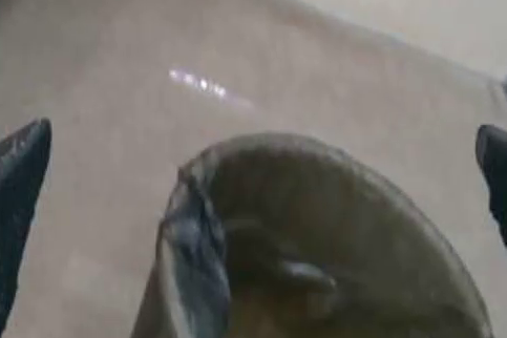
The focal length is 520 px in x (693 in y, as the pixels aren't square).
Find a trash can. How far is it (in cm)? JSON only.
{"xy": [321, 321], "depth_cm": 51.4}
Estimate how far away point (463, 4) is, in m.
1.25
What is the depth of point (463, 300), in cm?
39.4
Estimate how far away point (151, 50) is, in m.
0.99
